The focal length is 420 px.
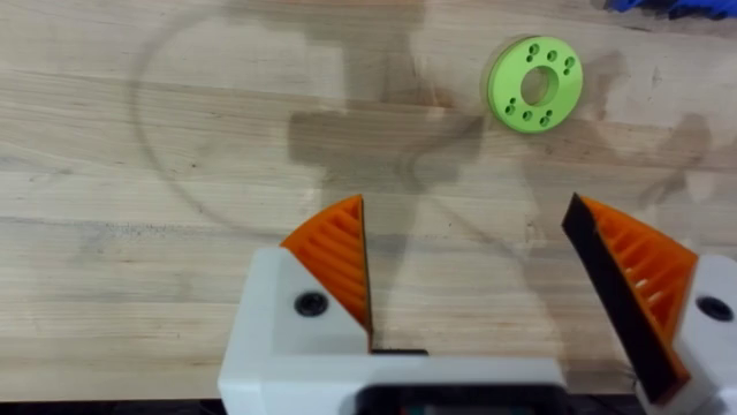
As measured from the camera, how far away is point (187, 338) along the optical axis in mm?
458

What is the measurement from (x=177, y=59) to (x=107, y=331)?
11.51 inches

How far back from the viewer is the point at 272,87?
0.394m

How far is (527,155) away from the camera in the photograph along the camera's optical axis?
440 mm

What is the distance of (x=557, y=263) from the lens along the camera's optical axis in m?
0.479

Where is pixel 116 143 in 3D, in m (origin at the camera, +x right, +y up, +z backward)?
(-0.232, 0.064, -0.392)

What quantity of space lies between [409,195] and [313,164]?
104 millimetres

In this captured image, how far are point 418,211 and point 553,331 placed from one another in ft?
0.757

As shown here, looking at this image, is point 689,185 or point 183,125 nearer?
point 183,125

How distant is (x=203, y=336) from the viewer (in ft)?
1.507

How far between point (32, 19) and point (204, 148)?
170 millimetres

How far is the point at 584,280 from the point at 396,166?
0.264 meters

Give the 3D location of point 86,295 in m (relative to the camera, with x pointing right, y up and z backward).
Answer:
(-0.287, -0.086, -0.432)

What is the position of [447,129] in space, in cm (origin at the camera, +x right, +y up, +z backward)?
(8.3, 8.3, -42.3)

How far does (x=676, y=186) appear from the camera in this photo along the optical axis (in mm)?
468

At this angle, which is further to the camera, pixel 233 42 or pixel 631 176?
pixel 631 176

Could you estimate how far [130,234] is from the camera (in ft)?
1.372

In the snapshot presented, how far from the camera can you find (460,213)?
45.0cm

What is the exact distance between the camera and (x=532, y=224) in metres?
0.462

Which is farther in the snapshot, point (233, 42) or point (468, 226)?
point (468, 226)

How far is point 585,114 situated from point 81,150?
496 mm
